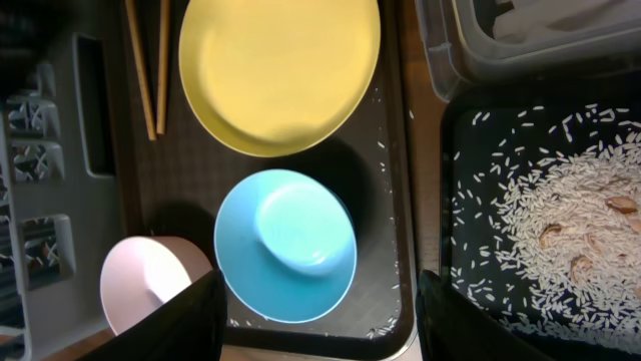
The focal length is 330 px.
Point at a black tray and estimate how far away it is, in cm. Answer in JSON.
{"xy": [564, 96], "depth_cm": 22.0}
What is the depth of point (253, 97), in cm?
29.4
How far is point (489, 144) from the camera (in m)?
0.24
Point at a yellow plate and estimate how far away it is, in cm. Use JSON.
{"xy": [276, 55], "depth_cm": 28.3}
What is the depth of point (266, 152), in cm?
28.4
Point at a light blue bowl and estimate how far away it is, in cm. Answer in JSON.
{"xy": [283, 234], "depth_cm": 29.5}
